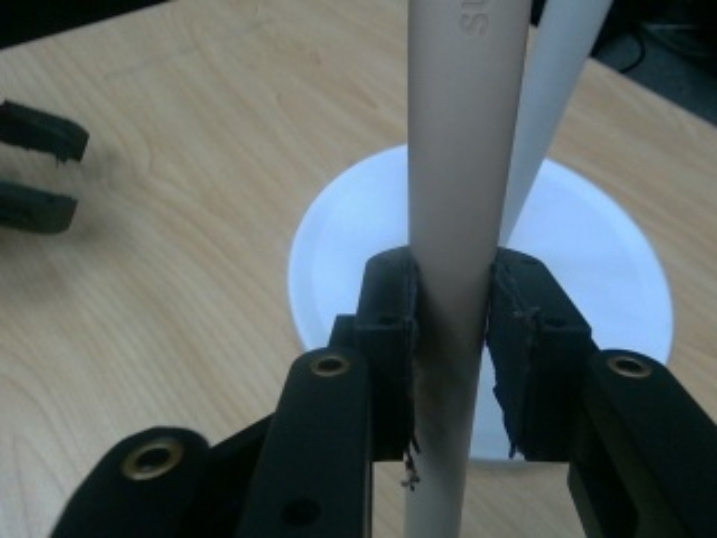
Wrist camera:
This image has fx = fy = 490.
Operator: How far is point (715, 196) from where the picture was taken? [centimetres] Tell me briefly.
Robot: 31.0 centimeters from the camera.
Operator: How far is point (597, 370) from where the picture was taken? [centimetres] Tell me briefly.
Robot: 6.6 centimeters from the camera.
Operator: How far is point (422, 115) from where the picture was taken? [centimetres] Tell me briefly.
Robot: 7.8 centimeters from the camera.
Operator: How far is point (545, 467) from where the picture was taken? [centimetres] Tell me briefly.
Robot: 21.1 centimeters from the camera.
